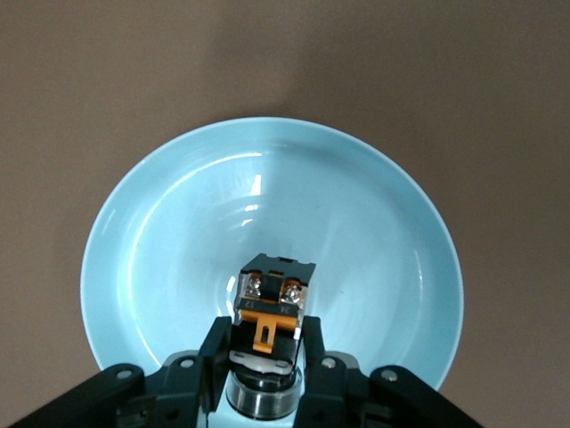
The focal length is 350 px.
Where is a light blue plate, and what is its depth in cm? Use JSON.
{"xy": [238, 189], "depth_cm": 16.9}
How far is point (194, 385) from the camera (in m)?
0.101
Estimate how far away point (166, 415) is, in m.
0.085
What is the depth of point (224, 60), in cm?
16.4
